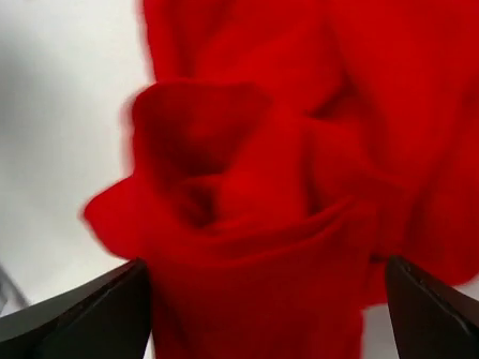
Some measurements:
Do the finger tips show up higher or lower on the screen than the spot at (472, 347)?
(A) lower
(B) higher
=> B
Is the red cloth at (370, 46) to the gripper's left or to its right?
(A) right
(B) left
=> A
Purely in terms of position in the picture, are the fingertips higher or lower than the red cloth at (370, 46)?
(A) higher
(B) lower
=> B
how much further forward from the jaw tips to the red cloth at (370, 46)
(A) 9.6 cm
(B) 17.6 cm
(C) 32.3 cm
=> A
